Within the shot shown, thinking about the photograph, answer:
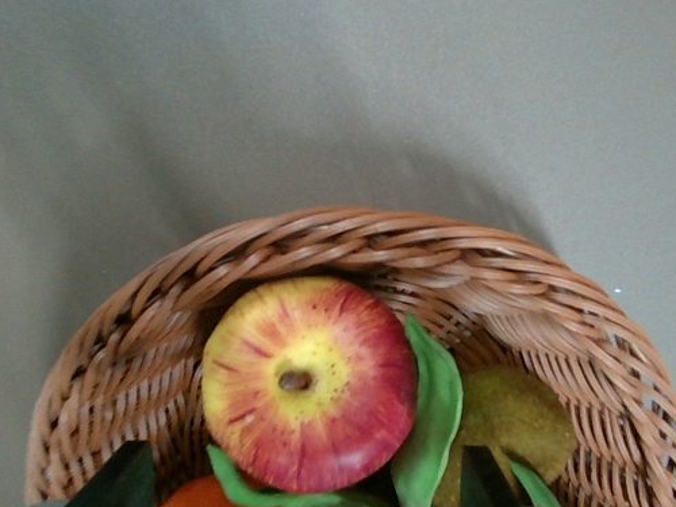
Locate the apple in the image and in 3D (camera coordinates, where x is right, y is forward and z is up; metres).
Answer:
(308,383), at (-0.009, 0.157, -0.039)

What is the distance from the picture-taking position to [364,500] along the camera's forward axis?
18.2 centimetres

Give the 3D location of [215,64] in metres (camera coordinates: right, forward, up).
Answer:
(-0.047, 0.203, 0.072)

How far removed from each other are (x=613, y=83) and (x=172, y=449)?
0.757ft

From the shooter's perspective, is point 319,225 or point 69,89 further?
point 69,89

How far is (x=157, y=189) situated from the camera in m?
0.215

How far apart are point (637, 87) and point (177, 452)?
23.8cm

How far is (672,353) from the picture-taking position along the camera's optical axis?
0.769ft

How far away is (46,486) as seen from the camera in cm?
17.8

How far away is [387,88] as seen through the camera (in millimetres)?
205

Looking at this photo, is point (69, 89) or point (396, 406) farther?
point (69, 89)

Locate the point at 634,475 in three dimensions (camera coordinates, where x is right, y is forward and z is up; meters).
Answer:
(0.109, 0.187, -0.082)

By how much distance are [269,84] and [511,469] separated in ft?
0.546

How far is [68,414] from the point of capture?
0.167 m

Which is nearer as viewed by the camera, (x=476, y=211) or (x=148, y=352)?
(x=148, y=352)

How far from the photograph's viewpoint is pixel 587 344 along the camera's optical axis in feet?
0.544

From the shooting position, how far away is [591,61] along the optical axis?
0.664 feet

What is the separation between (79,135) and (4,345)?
10.3cm
